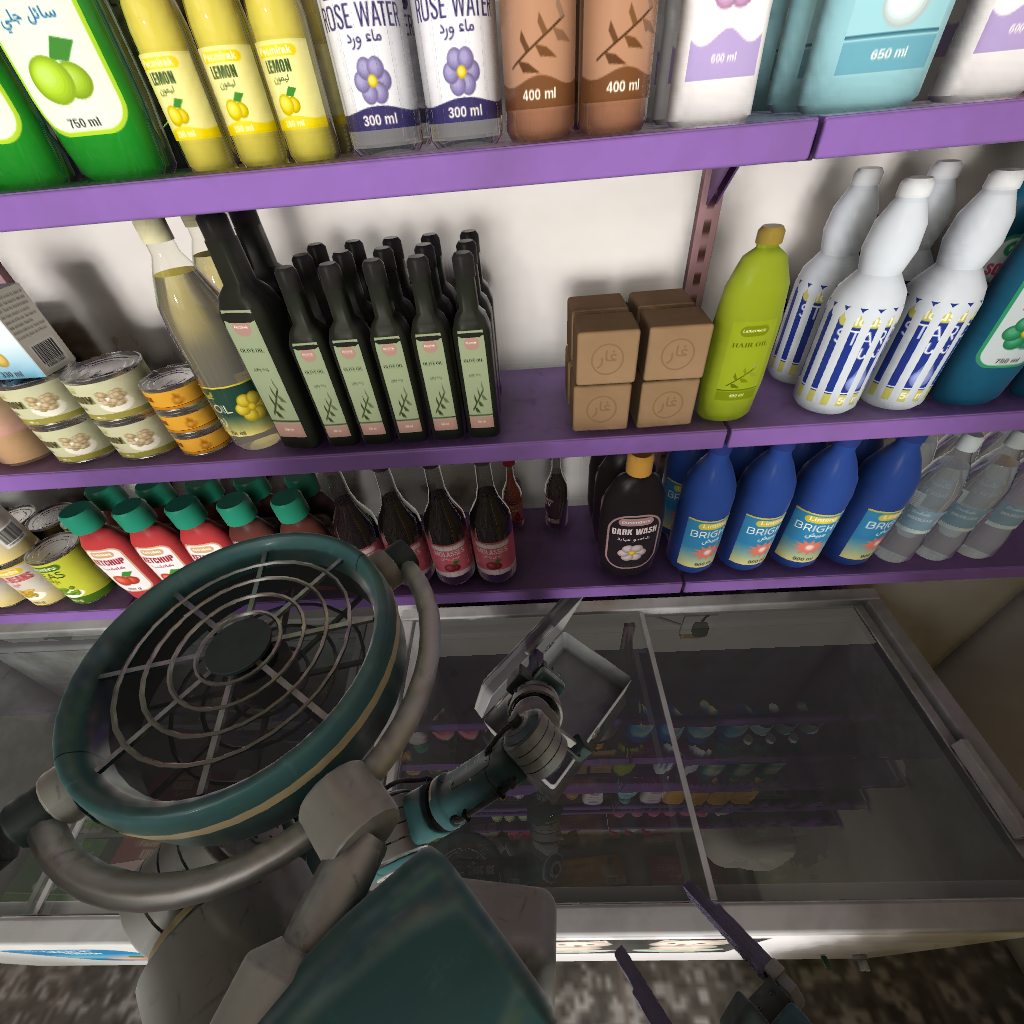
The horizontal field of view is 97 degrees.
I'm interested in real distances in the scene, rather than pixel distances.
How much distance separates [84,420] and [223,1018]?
652 mm

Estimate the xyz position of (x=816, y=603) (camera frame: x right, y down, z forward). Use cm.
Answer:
(69.7, 20.9, 102.7)

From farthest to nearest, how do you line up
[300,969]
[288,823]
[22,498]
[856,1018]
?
[856,1018] > [22,498] > [288,823] > [300,969]

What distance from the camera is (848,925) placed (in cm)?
63.7

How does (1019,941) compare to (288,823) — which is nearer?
(288,823)

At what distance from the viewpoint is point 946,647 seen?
4.266 ft

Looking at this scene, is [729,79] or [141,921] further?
[729,79]

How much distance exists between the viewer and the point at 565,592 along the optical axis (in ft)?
2.48

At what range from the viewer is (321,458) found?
1.864 ft

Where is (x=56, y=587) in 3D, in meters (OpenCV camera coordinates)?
(-0.809, 0.134, 0.798)

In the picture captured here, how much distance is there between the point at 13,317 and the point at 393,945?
70.9 cm

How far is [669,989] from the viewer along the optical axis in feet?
3.90

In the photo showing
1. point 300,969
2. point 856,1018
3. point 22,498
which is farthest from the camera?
point 856,1018

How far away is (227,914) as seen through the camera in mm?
297

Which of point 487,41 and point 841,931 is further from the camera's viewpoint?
point 841,931

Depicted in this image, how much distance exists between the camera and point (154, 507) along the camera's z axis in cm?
72.2

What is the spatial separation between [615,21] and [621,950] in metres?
0.79

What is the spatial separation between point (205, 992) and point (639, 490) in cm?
60.8

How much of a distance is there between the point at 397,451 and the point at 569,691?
2.039 ft

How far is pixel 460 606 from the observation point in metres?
1.16

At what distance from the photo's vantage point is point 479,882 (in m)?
0.42

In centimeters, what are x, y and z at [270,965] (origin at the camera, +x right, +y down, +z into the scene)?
(-11.5, 21.5, 21.3)

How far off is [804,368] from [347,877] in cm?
65.9
